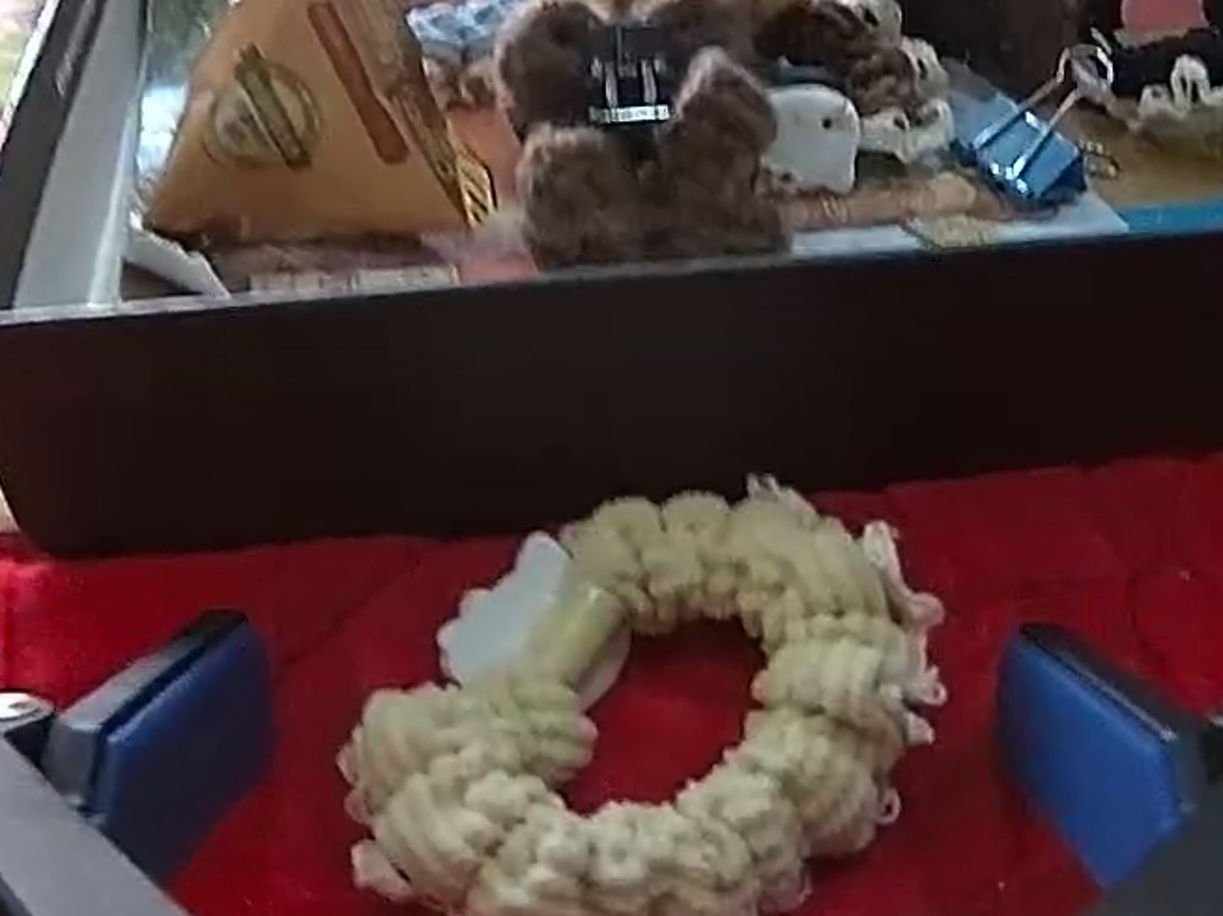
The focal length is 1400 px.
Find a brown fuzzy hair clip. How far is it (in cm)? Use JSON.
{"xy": [644, 126], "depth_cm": 20.6}
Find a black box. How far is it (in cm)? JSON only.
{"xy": [436, 404], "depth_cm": 17.2}
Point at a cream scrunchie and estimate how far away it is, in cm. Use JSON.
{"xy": [457, 776], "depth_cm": 13.7}
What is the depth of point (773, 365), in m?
0.179
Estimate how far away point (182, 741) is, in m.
0.113
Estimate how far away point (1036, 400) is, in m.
0.192
